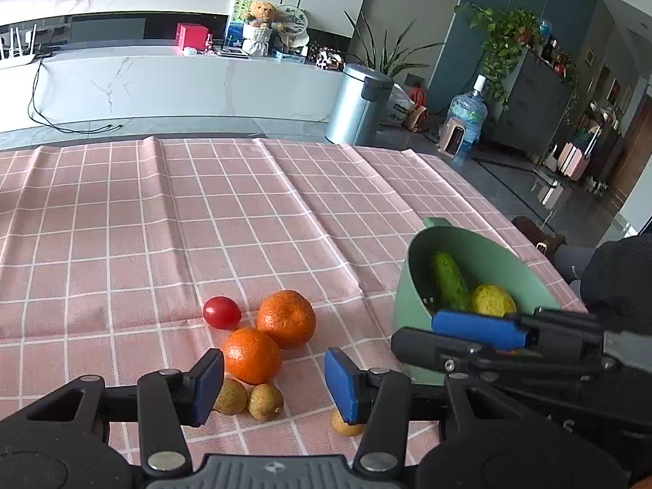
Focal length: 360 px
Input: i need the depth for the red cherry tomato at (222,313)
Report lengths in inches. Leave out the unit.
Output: 10.8
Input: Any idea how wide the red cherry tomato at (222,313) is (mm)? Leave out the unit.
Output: 30
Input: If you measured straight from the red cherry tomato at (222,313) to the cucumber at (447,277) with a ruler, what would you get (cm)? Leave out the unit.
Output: 20.2
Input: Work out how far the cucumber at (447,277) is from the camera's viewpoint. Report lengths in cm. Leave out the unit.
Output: 30.3
